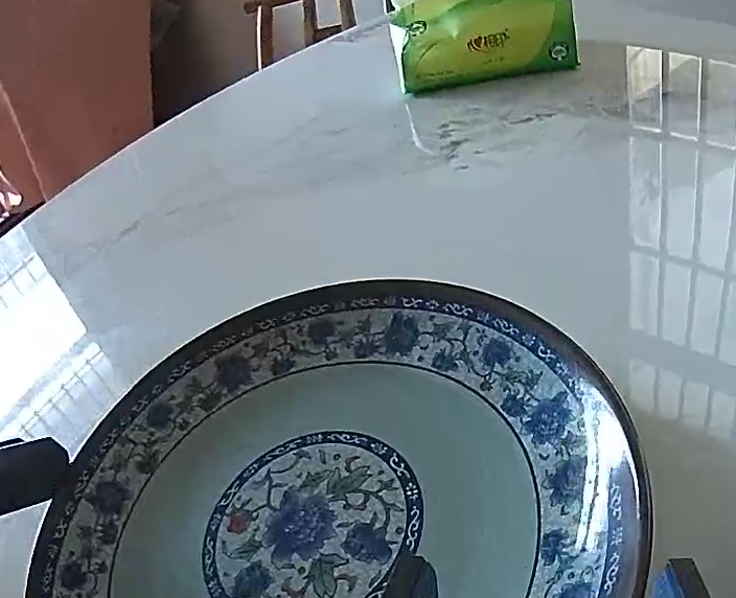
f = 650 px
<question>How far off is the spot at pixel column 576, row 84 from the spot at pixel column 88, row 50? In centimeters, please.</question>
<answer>I'd say 197.3 centimetres.</answer>
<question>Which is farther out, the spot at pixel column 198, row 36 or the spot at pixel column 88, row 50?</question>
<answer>The spot at pixel column 198, row 36 is farther.</answer>
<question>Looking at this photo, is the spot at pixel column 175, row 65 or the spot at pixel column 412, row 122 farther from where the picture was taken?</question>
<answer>The spot at pixel column 175, row 65 is more distant.</answer>
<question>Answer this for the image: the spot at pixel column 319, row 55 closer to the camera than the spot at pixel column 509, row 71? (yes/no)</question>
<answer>no</answer>
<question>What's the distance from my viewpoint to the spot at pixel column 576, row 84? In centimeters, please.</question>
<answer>I'd estimate 42.9 centimetres.</answer>
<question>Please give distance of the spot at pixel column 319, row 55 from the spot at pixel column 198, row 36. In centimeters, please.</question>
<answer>It comes to 186.9 centimetres.</answer>
